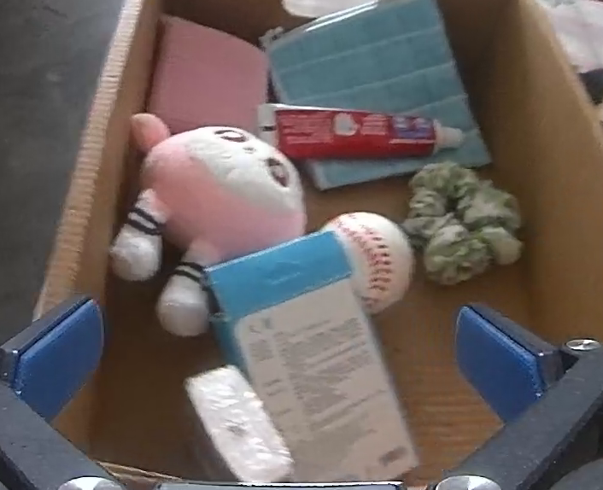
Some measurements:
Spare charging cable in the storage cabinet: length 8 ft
[request] What's the straight distance from the toothpaste tube near (x=363, y=132) over to the cardboard box near (x=99, y=193) (centimeters)?
[reply] 20.8 cm
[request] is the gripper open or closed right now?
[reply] Open
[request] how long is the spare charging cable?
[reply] The spare charging cable is 8 ft long.
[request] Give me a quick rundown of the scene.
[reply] The camera is looking down into an open cardboard box holding a mix of small items. There's a pink plush toy, a baseball, a red tube, a green scrunchie, a blue and white carton, a white wrapped packet, a pink item and a light blue pleated item. Two gripper jaws with blue pads show at the bottom corners.
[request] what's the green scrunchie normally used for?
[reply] It's used to tie back hair.
